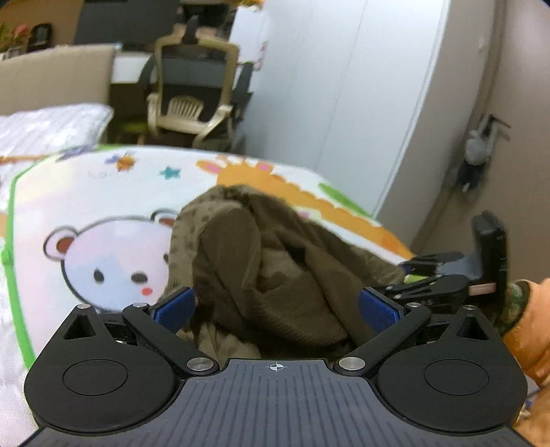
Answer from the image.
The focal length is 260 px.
**Question:** Pixel <272, 27> and the white wardrobe seen at <344, 86>: distance? Reply in plain English.
**Answer:** A string stretched from pixel <272, 27> to the white wardrobe seen at <344, 86> would measure 79.2 cm.

**Question:** Which is farther from the spot the photo was taken from, pixel <157, 133> or the white wardrobe seen at <344, 86>? Reply in plain English.
**Answer:** As for pixel <157, 133> and the white wardrobe seen at <344, 86>, the farther away is pixel <157, 133>.

**Question:** Which is closest to the camera between pixel <272, 27> and pixel <89, 57>? Reply in plain English.
**Answer:** Of the two, pixel <272, 27> and pixel <89, 57>, the one nearest the camera is pixel <89, 57>.

**Question:** Is pixel <461, 159> nearer the camera than pixel <80, 111>, or is it the reverse? Reply in plain English.
**Answer:** Comparing how far pixel <461, 159> and pixel <80, 111> are from the camera, the nearer is pixel <80, 111>.

**Question:** Tell which is farther away: pixel <128, 357> or pixel <201, 17>. Reply in plain English.
**Answer:** Comparing pixel <201, 17> and pixel <128, 357>, the more distant object is pixel <201, 17>.

**Question:** Distance between pixel <80, 111> and pixel <201, 17> please
Reply in plain English.
**Answer:** Measured in 3D, the distance from pixel <80, 111> to pixel <201, 17> is 66.8 cm.

